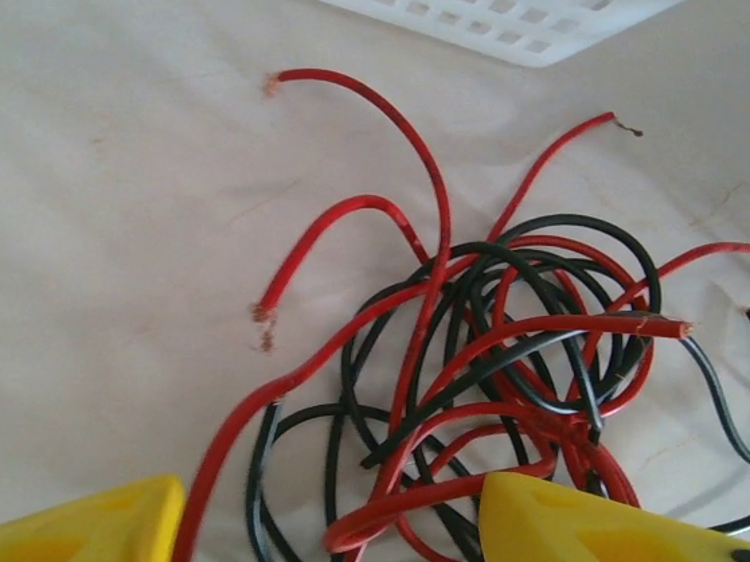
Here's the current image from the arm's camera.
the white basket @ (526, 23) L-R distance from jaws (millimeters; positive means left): -59
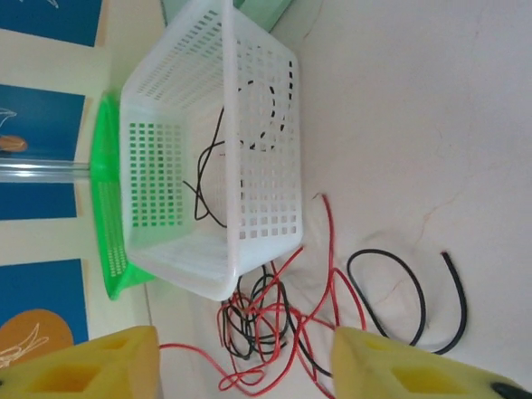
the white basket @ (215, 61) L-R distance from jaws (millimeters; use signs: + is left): 33
